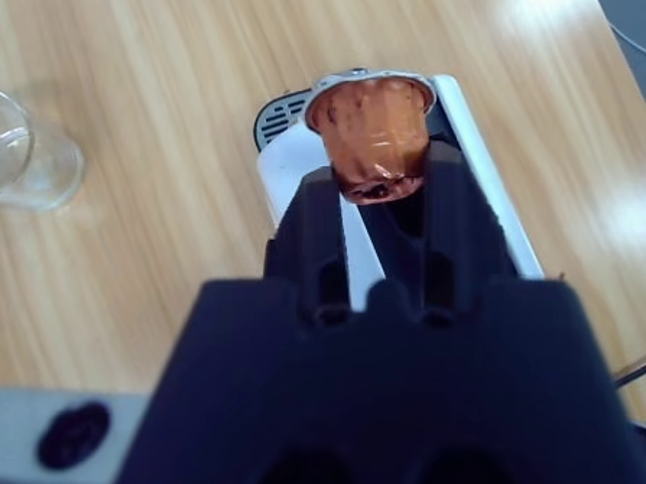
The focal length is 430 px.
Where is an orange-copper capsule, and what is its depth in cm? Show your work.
Position in the image: (366, 113)
Edges: (361, 203), (373, 72)
Apparent span = sqrt((373 - 361)**2 + (203 - 72)**2) = 132 px
Physical span ~ 3.5 cm
Distance from the camera = focal length * physical span / apparent span = 430 * 3.5 / 132 = 11.4 cm
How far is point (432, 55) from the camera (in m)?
0.424
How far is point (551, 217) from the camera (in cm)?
42.4
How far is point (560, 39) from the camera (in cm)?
46.5
